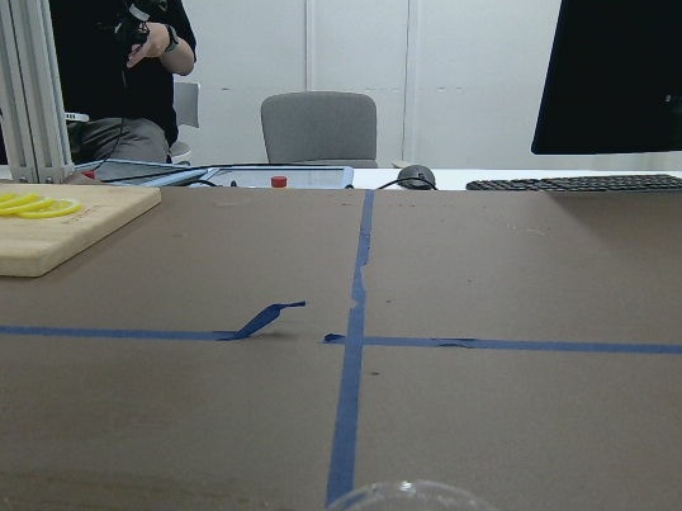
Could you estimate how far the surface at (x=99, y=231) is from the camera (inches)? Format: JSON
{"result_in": 20.3}

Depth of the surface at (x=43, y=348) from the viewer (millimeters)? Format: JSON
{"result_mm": 334}

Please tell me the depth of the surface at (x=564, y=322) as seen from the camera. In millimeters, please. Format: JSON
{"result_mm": 369}

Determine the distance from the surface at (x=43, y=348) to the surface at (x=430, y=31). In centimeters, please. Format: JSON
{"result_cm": 237.9}

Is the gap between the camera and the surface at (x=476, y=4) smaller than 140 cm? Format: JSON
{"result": false}

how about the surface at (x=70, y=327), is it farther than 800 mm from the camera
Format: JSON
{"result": false}

